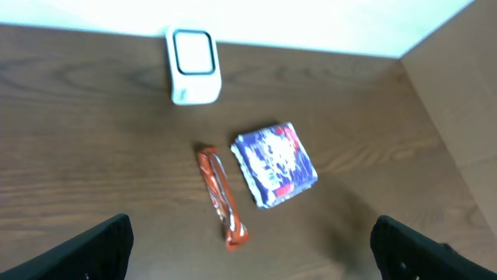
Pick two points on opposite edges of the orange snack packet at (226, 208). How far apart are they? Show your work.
Real size ~ 16.7 cm
Opposite edges: (206, 147), (239, 245)
Size in pixels = sqrt((239 - 206)**2 + (245 - 147)**2) = 103 px
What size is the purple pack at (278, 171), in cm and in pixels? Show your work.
Real size ~ 13.2 cm
Opposite edges: (259, 130), (290, 197)
Size in pixels = sqrt((290 - 259)**2 + (197 - 130)**2) = 74 px
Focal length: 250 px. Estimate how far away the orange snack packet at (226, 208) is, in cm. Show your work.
Depth = focal length * real size / size in pixels = 250 * 16.7 / 103 = 40.5 cm
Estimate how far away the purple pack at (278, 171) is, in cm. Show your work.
Depth = focal length * real size / size in pixels = 250 * 13.2 / 74 = 44.6 cm
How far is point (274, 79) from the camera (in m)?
0.604
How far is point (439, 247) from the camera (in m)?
0.068
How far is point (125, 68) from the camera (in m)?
0.466
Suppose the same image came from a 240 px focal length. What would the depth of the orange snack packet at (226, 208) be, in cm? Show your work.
Depth = focal length * real size / size in pixels = 240 * 16.7 / 103 = 38.9 cm
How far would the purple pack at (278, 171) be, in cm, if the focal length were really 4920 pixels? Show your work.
Depth = focal length * real size / size in pixels = 4920 * 13.2 / 74 = 877.6 cm
